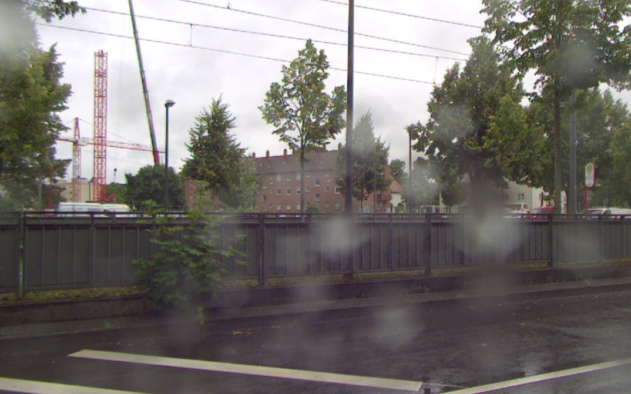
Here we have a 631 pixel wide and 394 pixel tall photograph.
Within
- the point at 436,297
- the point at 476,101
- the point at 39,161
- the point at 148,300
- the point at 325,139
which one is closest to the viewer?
the point at 148,300

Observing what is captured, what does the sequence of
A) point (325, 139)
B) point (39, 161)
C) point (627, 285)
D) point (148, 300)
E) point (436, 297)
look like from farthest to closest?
point (39, 161) → point (325, 139) → point (627, 285) → point (436, 297) → point (148, 300)

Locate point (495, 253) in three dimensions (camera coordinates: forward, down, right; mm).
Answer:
(9869, 951, 3119)

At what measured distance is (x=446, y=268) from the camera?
9.63 m

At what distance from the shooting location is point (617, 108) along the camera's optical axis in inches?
1708

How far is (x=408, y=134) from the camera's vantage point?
4223 cm

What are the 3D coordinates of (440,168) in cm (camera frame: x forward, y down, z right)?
(4011, -192, 878)

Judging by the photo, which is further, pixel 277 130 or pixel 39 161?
pixel 39 161

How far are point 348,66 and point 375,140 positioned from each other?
89.2ft

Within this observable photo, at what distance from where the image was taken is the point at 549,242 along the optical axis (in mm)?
10480

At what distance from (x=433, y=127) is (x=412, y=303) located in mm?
32282

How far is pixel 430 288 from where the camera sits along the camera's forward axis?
29.6ft

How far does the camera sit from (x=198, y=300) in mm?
7312

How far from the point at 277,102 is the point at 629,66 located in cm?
1318

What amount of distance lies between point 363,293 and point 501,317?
294 cm

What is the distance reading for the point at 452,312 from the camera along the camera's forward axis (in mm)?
8447

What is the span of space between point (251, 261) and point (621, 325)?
824 cm

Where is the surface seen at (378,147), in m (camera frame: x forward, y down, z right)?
(36.95, -3.03, 4.06)

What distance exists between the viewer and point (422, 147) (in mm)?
41715

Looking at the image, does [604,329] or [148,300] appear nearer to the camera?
[148,300]

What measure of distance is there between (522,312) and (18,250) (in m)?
7.97

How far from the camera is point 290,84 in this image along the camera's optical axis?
22306mm

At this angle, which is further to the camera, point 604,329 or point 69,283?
point 604,329
